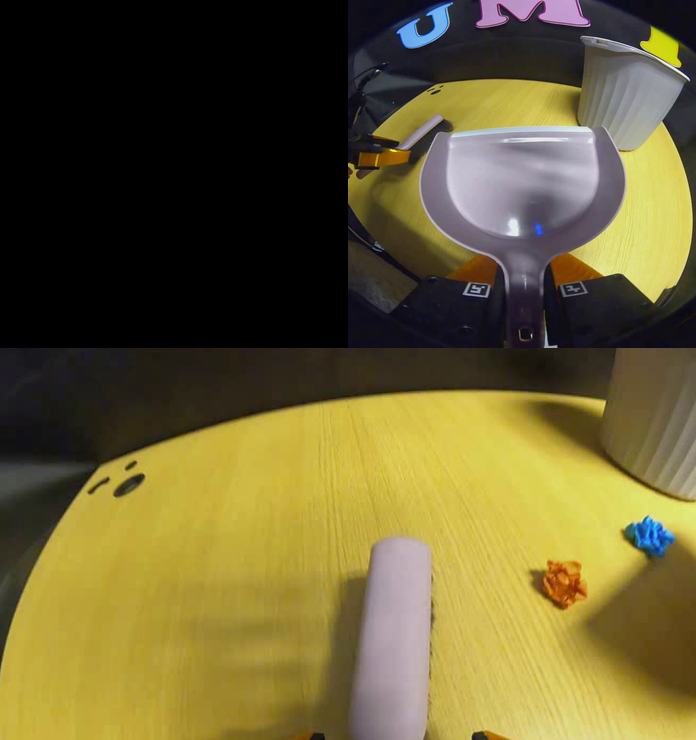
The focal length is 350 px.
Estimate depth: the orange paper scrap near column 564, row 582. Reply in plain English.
The depth is 8.2 in.

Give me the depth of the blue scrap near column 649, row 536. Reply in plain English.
Its depth is about 8.8 in.

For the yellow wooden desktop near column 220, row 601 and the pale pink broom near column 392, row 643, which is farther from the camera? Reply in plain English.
The more distant is the yellow wooden desktop.

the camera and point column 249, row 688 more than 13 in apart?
No.

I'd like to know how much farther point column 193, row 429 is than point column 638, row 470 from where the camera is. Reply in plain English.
Roughly 6.4 in.

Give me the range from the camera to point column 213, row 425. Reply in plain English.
Estimated at 18.0 in.

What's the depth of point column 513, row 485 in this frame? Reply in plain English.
That's 11.8 in.

